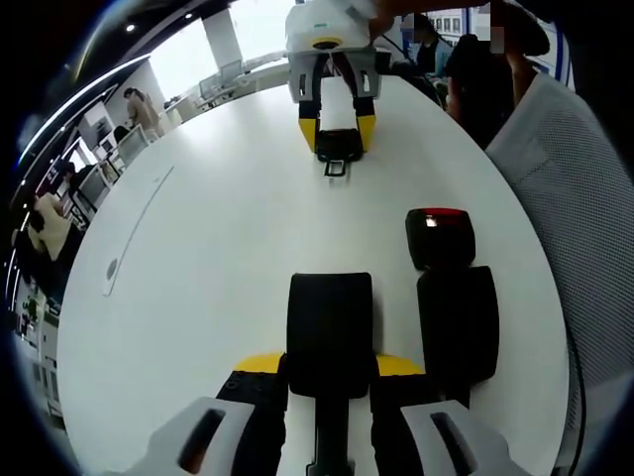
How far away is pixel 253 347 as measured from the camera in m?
0.14

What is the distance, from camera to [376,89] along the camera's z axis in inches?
7.04

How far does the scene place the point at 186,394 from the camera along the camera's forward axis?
0.392ft

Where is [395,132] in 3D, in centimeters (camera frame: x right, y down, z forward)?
(10.1, -17.6, 26.0)

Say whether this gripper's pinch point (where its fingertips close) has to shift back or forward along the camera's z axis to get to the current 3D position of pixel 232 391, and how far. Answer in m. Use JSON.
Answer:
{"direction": "back", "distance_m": 0.053}

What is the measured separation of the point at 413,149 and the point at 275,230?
201 mm

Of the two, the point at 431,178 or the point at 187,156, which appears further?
the point at 187,156

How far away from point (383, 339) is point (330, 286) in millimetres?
56

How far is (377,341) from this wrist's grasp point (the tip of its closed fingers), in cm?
3.5

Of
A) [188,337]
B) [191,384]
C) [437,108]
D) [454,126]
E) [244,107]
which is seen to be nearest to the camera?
[191,384]

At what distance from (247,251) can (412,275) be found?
0.14 metres

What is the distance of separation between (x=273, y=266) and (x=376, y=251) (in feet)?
0.28

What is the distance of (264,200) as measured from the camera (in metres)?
0.21

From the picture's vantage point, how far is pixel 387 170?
0.706 ft

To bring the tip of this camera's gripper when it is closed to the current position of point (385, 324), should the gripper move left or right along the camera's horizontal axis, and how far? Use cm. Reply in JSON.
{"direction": "right", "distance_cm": 3.8}

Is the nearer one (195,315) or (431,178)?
(195,315)

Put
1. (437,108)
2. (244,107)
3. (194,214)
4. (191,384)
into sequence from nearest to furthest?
(191,384)
(194,214)
(437,108)
(244,107)

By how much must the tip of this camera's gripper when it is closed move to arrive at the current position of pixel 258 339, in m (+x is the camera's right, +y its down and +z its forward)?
(-0.055, 0.006, 0.026)

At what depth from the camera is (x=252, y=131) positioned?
0.32 meters

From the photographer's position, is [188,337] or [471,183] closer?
[188,337]

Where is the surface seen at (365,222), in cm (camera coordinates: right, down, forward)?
(3.4, -2.7, 18.2)

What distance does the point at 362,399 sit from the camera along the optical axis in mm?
113

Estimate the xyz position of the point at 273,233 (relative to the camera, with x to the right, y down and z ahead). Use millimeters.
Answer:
(-49, -18, 189)

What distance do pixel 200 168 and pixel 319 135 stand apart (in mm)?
207

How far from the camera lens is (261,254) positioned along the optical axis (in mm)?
179

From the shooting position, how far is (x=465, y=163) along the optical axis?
214 mm

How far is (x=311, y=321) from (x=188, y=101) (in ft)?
14.38
